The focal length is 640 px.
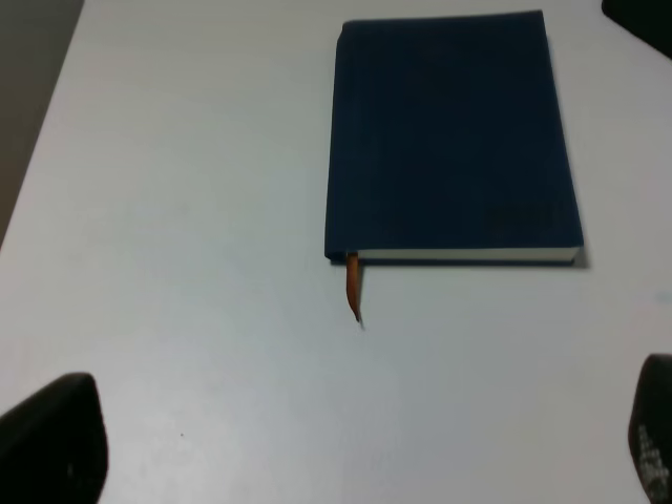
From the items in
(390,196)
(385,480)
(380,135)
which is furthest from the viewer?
(380,135)

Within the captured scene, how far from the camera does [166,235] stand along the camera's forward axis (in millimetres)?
429

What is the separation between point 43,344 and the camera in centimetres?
39.2

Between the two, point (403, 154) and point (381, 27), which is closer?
point (403, 154)

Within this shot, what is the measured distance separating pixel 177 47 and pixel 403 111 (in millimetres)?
204

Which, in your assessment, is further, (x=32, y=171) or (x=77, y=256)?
(x=32, y=171)

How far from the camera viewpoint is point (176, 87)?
1.651 feet

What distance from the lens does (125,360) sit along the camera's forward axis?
1.257 feet

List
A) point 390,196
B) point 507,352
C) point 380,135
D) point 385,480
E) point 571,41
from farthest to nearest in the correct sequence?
1. point 571,41
2. point 380,135
3. point 390,196
4. point 507,352
5. point 385,480

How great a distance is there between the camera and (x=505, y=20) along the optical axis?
0.49 meters

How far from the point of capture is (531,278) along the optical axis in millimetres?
392

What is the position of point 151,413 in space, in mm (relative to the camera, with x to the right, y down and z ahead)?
(-104, 93, 365)

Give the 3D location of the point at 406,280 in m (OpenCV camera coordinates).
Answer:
(0.045, 0.020, 0.398)

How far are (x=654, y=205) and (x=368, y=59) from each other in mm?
226

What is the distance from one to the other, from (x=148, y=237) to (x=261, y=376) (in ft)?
0.42

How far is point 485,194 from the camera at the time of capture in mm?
407

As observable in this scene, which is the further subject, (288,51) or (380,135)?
(288,51)

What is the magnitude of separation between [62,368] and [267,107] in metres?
0.23

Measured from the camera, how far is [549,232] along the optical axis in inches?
15.28

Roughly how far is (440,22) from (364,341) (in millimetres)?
270

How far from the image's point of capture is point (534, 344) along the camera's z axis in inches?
14.57

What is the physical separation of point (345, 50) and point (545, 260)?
22.3 cm

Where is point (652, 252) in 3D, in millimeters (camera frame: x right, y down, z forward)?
(195, 3, 397)
